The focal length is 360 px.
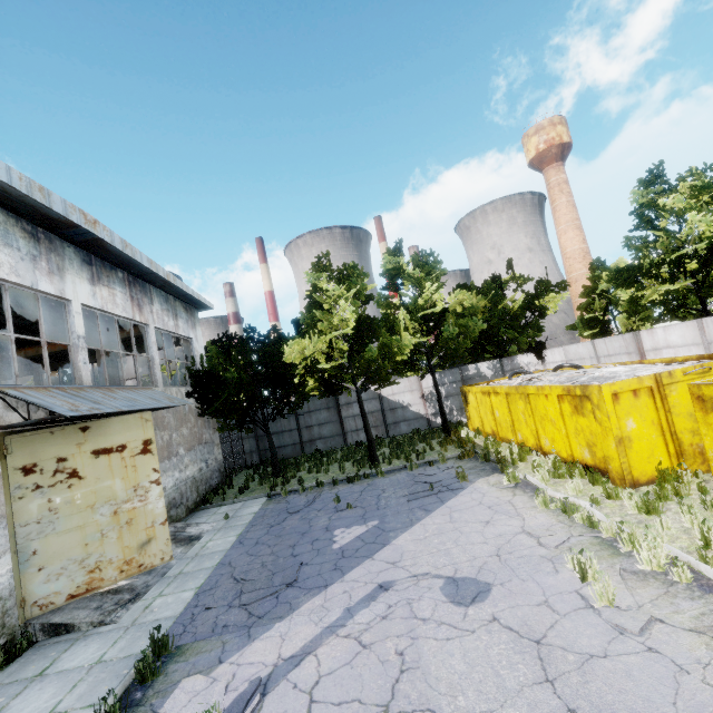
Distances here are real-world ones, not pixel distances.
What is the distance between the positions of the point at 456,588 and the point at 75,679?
21.5 ft

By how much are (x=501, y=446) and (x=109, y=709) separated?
14.5 m

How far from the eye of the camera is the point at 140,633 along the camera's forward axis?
6.88 metres

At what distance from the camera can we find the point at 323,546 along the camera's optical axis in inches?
359

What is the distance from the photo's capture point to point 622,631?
4.67 meters

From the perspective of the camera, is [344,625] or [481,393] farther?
[481,393]

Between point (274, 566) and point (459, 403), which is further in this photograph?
point (459, 403)

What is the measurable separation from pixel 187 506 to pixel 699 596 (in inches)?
617

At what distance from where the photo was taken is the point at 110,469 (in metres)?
8.71

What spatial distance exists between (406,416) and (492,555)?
1721 centimetres

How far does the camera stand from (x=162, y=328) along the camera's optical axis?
15719mm

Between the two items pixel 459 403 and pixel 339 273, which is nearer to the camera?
pixel 339 273

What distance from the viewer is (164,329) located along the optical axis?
52.2 ft

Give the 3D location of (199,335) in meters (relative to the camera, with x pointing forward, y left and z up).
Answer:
(19.80, 8.69, 1.14)

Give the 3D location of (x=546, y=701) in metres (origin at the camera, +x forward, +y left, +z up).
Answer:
(3.95, -2.10, -3.82)

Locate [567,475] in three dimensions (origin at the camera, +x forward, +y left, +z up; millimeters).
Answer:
(10617, -6287, -3534)

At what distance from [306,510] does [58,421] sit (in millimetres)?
7600

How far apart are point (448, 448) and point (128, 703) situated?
14604mm

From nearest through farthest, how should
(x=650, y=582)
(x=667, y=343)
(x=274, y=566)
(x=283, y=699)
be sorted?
(x=283, y=699) → (x=650, y=582) → (x=274, y=566) → (x=667, y=343)

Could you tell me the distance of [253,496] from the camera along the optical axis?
15211mm

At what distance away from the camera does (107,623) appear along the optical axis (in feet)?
24.3

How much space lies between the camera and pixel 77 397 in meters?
9.08

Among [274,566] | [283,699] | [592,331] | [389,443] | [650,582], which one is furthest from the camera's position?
[592,331]
